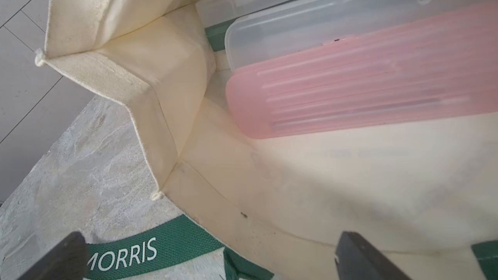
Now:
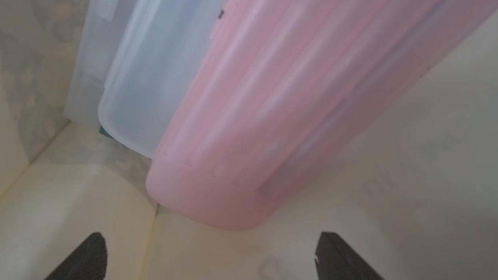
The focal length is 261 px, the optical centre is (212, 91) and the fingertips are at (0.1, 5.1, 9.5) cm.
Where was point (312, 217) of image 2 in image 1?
[286, 152]
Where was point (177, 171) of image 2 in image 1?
[253, 84]
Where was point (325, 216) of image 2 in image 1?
[292, 156]
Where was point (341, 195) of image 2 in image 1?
[306, 151]
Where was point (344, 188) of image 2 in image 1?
[309, 150]
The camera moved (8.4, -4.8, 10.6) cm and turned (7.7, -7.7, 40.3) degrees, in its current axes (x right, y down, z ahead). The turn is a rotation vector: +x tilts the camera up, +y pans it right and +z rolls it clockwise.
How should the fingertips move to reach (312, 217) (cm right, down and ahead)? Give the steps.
Match in image 1: (286, 152)
Lens distortion: small
Without the rotation = (286, 152) rotated by (-7.7, 7.7, -40.3) degrees = (362, 111)
Parallax in y = 111 - 217 = -106 px
Pixels from centre = 111 - 91 = 20 px
Depth = (focal length * move down - pixels from centre * move ahead) / parallax = (261 * (-4.8) - 20 * 10.6) / (-106) = (-1252.8 - 212) / (-106) = -1464.8 / (-106) = 13.8 cm
Right of the camera ~ 5.3 cm
Down from the camera ~ 6.3 cm
From the fingertips = (right, down, depth) - fingertips = (5.3, 6.3, 13.8) - (0.1, 5.1, 9.5) = (5.2, 1.2, 4.3) cm
If I closed now, would that point be between the fingertips? no
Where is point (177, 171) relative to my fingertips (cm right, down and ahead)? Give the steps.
Match in image 1: (253, 84)
Lens distortion: small
Without the rotation = (253, 84) rotated by (-7.7, 7.7, -40.3) degrees = (284, 79)
Parallax in x = 284 - 177 = 107 px
Pixels from centre = 284 - 212 = 72 px
Depth = (focal length * move right - pixels from centre * move ahead) / parallax = (261 * 8.4 - 72 * 10.6) / 107 = (2192.4 - 763.2) / 107 = 1429.2 / 107 = 13.4 cm
Right of the camera ~ -1.8 cm
Down from the camera ~ 3.8 cm
From the fingertips = (right, down, depth) - fingertips = (-1.8, 3.8, 13.4) - (0.1, 5.1, 9.5) = (-1.9, -1.3, 3.9) cm
If I closed now, would that point be between the fingertips? no
